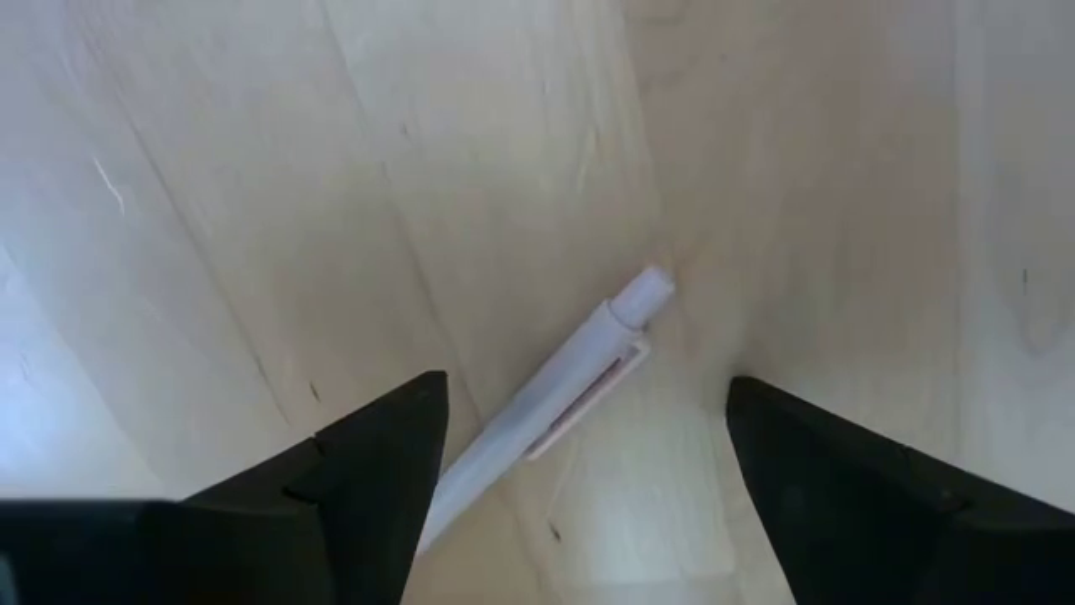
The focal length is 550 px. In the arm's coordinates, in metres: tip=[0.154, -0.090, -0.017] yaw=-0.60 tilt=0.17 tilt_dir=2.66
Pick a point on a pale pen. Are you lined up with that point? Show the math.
Pale pen: at (571, 395)
Going straight down, the gripper lands at: (592, 402)
Gap right in the picture ~ -0.004 m
Gap up in the picture ~ 0.002 m
Picture right, in the arm's axes = (cos(yaw), sin(yaw)) = (cos(-0.60), sin(-0.60)) = (0.825, -0.565)
Picture up, in the arm's axes = (-sin(yaw), cos(yaw)) = (0.565, 0.825)
Move = gap right * picture right + gap up * picture up = -0.004 * (0.825, -0.565) + 0.002 * (0.565, 0.825) = (-0.002, 0.004) m
Goal = tip + move = (0.154, -0.090) + (-0.002, 0.004) = (0.152, -0.086) m
Distance to move = sqrt((-0.002)**2 + 0.004**2) = 0.004 m
Lined up (within 0.02 m)? 0.004 < 0.02, so yes
